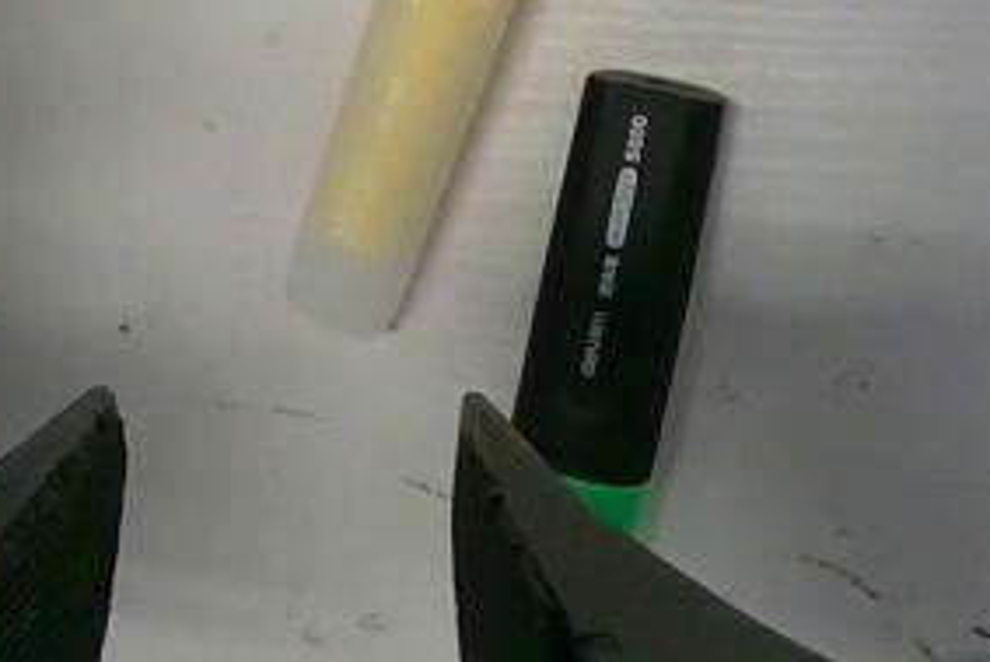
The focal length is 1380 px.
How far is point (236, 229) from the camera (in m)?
0.283
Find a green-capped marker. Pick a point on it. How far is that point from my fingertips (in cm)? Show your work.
Where the fingertips would meet: pixel (285, 419), depth ≈ 14.9 cm
Green-capped marker: pixel (617, 264), depth ≈ 23.7 cm
Forward = object depth - fingertip depth = 23.7 - 14.9 = 8.8 cm
Right of the fingertips ≈ 5.3 cm
Down from the fingertips ≈ -1.7 cm
Straight-line distance = √(forward² + right² + down²) = √(8.8² + 5.3² + (-1.7)²) = 10.4 cm
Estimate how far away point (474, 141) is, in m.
0.255
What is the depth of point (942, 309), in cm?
23.0
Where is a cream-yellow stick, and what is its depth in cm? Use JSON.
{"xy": [449, 1], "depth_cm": 23.0}
